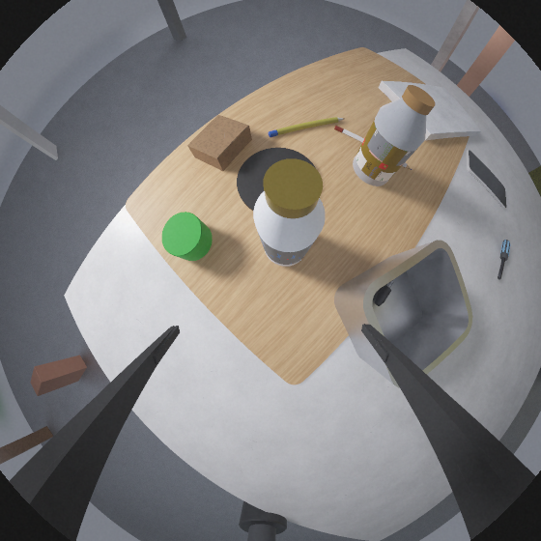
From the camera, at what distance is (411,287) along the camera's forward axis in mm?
222

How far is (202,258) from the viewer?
0.787 ft

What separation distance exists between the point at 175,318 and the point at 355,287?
0.206 meters

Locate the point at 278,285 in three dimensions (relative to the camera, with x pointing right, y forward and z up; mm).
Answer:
(9, 233, -17)

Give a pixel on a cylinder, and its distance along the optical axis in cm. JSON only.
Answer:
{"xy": [186, 237], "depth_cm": 20.5}

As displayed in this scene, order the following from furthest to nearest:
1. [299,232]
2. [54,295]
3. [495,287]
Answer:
1. [54,295]
2. [495,287]
3. [299,232]

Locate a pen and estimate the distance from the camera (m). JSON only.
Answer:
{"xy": [303, 126], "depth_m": 0.245}

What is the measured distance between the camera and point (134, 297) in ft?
0.789

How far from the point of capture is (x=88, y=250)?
103.3cm

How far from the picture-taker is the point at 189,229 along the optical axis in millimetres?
206

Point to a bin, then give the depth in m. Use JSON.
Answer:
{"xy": [412, 307], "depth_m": 0.219}

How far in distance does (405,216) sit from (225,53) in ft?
7.591

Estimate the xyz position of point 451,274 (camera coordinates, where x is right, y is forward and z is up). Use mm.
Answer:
(172, 146, -4)

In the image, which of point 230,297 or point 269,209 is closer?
point 269,209

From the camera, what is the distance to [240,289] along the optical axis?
234 millimetres

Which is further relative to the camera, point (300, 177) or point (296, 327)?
point (296, 327)

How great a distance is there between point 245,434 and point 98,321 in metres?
0.273

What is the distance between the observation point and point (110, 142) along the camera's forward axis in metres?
1.130

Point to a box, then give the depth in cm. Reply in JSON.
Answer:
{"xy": [220, 142], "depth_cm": 22.2}

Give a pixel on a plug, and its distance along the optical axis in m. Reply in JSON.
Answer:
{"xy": [384, 294], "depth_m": 0.212}

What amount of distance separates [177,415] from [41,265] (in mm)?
2129

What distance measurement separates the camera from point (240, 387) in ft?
0.732

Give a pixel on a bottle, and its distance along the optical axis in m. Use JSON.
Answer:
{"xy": [290, 200], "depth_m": 0.096}
